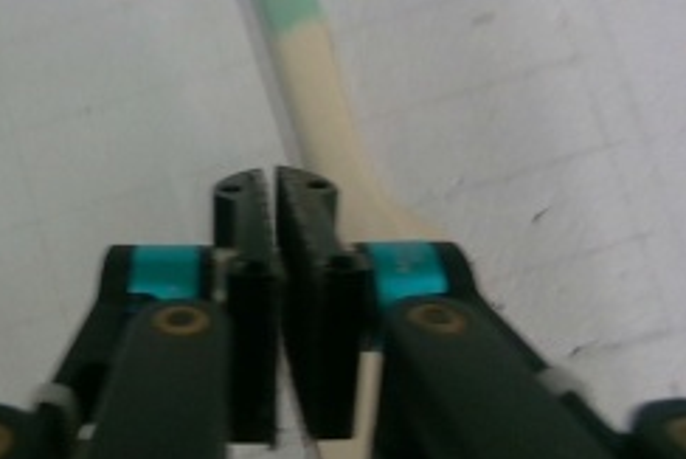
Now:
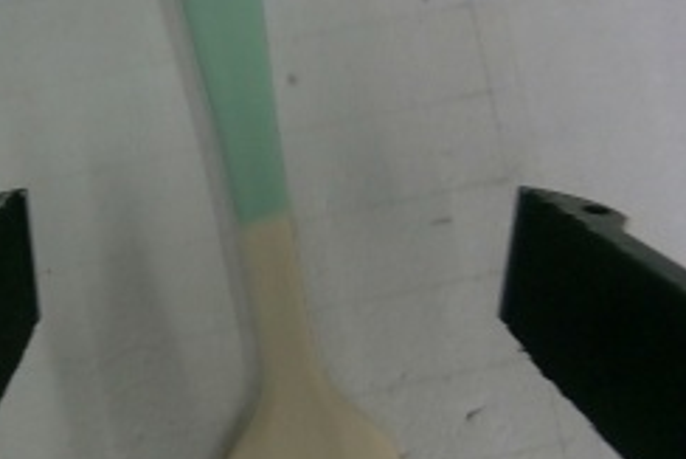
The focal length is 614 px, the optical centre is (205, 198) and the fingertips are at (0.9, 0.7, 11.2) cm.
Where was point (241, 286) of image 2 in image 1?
[281, 102]
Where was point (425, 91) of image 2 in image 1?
out of view
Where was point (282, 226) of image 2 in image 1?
[317, 34]
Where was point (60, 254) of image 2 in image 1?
[98, 95]
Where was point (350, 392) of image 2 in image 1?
[406, 204]
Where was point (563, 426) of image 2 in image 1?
[639, 219]
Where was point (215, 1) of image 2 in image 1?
out of view
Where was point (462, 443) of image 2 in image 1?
[531, 247]
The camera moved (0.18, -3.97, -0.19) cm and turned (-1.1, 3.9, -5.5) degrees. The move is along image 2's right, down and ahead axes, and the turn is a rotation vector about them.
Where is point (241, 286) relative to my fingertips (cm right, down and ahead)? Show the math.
Same point in image 1: (281, 102)
Lens distortion: small
Corrected for the turn = (281, 102) rotated by (1.1, -3.9, 5.5) degrees = (248, 96)
Disparity in y = 96 - 286 = -190 px
Pixels from centre = 96 - 198 = -102 px
Depth = (focal length * move down - pixels from centre * move ahead) / disparity = (614 * (-3.97) - (-102) * (-0.19)) / (-190) = (-2437.58 - 19.38) / (-190) = -2456.96 / (-190) = 12.9 cm
Right of the camera = (x - centre x) * depth / focal length = (241 - 205) * 12.9 / 614 = 0.8 cm
Down from the camera = (y - centre y) * depth / focal length = (286 - 198) * 12.9 / 614 = 1.8 cm
From the fingertips = (right, down, depth) - fingertips = (0.8, 1.8, 12.9) - (0.9, 0.7, 11.2) = (-0.1, 1.1, 1.7) cm
If I closed now, would that point be between the fingertips? maybe
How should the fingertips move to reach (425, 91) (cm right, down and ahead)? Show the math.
Same point in image 1: out of view, so can't triangulate
Depth: about 13.3 cm
Right of the camera = (x - centre x) * depth / focal length = (425 - 205) * 13.3 / 614 = 4.8 cm
Down from the camera = (y - centre y) * depth / focal length = (91 - 198) * 13.3 / 614 = -2.3 cm
From the fingertips = (right, down, depth) - fingertips = (4.8, -2.3, 13.3) - (0.9, 0.7, 11.2) = (3.9, -3.0, 2.1) cm
If I closed now, would that point be between the fingertips? no
